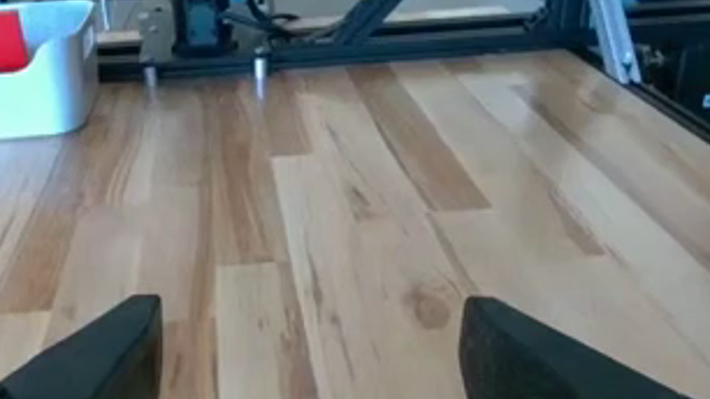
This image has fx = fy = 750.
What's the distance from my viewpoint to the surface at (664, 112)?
Estimated at 63.8 cm.
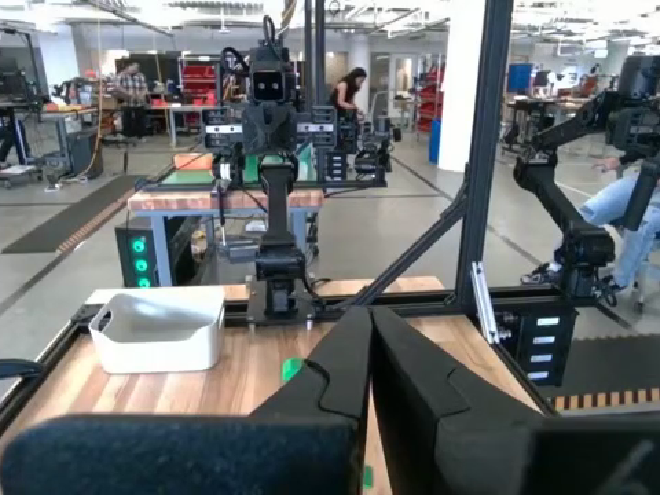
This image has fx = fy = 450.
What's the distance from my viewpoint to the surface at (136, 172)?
Estimated at 512.0 cm.
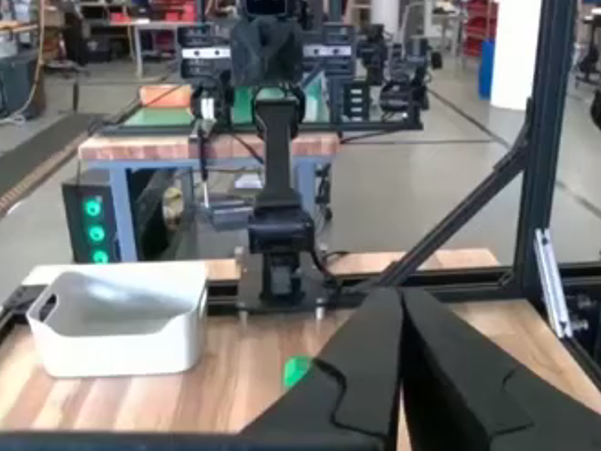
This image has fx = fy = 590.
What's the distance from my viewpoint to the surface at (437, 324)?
Estimated at 8.8 cm.
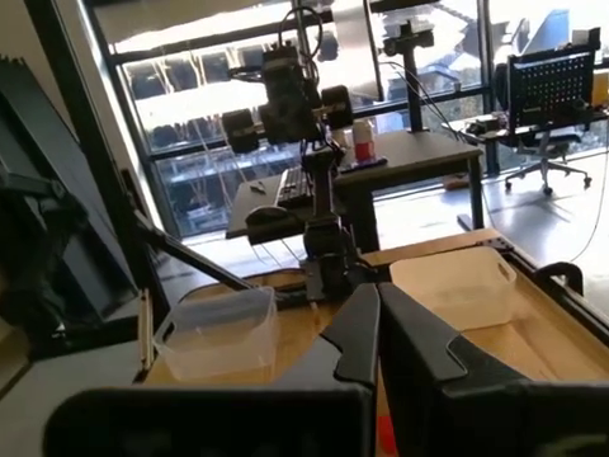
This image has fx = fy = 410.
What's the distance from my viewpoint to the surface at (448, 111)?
Estimated at 351.3 cm.
